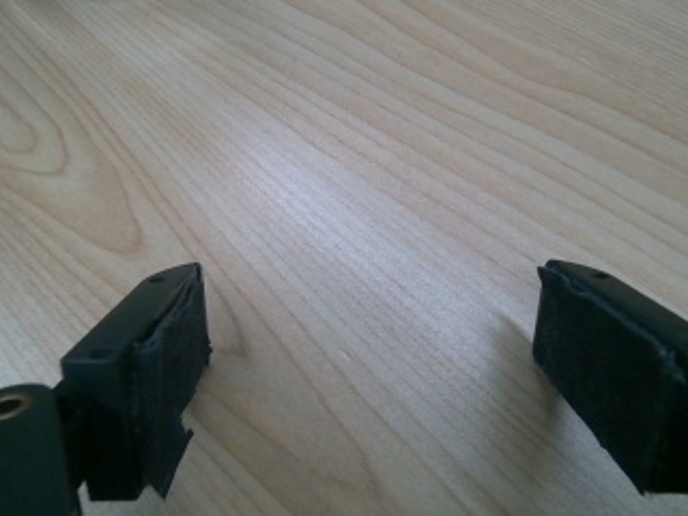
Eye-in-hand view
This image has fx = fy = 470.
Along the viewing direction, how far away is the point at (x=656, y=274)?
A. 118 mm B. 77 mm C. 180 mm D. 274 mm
A. 118 mm
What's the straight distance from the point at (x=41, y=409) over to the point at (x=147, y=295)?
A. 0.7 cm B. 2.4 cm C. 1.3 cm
B. 2.4 cm
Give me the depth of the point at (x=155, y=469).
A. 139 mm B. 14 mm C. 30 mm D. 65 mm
D. 65 mm
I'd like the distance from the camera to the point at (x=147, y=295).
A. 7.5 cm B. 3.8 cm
A. 7.5 cm
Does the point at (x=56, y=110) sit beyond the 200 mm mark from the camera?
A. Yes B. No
B. No
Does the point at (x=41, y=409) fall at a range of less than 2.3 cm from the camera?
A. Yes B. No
B. No
